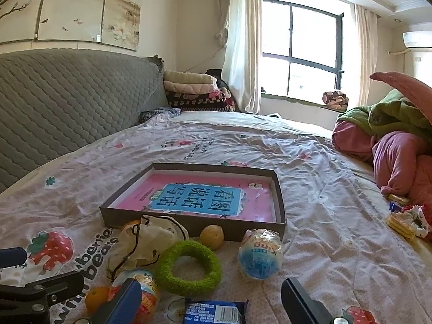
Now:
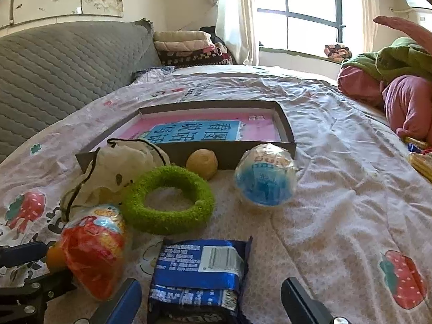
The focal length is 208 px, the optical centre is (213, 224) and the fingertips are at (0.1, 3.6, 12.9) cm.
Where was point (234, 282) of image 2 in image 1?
out of view
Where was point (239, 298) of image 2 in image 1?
out of view
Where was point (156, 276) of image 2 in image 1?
out of view
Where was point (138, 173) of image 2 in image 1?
[166, 246]
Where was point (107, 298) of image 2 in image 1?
out of view
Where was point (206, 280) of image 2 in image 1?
out of view
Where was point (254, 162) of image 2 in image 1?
[253, 247]
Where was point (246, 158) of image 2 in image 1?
[247, 241]
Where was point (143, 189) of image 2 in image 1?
[171, 261]
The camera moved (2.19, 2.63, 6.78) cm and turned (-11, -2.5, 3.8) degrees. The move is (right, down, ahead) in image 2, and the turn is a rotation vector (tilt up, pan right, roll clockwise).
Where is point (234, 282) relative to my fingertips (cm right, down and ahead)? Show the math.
Same point in image 1: out of view, so can't triangulate
Estimated depth ≈ 11.3 cm
Right of the camera = (x - centre x) * depth / focal length = (234 - 213) * 11.3 / 208 = 1.1 cm
Down from the camera = (y - centre y) * depth / focal length = (282 - 224) * 11.3 / 208 = 3.2 cm
From the fingertips = (right, down, depth) - fingertips = (1.1, 3.2, 11.3) - (0.1, 3.6, 12.9) = (1.0, -0.4, -1.6) cm
If I closed now, would that point be between the fingertips? yes
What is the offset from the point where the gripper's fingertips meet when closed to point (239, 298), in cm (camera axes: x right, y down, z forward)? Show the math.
Same point in image 1: out of view, so can't triangulate
Estimated depth ≈ 11.1 cm
Right of the camera ≈ 1.5 cm
Down from the camera ≈ 4.1 cm
From the fingertips = (right, down, depth) - fingertips = (1.5, 4.1, 11.1) - (0.1, 3.6, 12.9) = (1.4, 0.5, -1.8) cm
If I closed now, would that point be between the fingertips? yes
